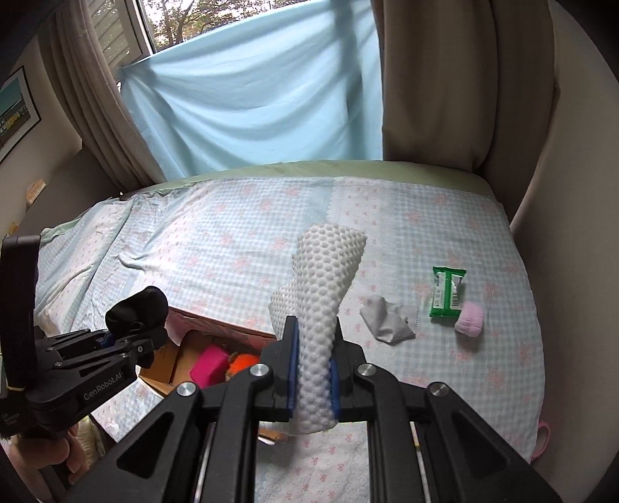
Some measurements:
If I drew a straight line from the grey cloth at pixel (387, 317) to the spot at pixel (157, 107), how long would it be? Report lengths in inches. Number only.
51
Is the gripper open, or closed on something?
The gripper is closed on a white, bumpy-textured item.
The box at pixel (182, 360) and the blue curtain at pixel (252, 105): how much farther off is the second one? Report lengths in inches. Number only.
14
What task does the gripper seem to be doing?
Moving items between bed and box
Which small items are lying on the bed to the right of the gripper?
Green packet, pink object, grey cloth
